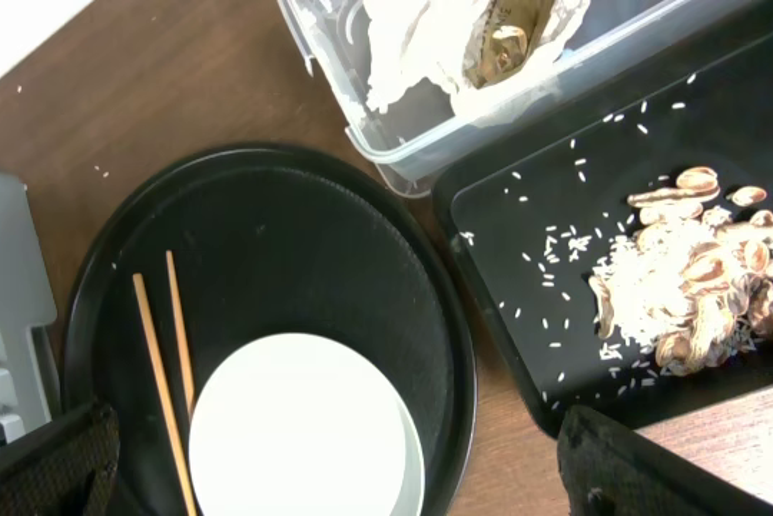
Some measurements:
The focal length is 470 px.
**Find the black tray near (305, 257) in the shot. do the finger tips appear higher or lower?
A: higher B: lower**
B: lower

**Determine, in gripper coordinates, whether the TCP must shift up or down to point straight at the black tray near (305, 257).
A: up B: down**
B: down

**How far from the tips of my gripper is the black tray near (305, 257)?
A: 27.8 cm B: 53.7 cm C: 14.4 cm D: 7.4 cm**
A: 27.8 cm

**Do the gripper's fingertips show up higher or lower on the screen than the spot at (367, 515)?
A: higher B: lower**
A: higher

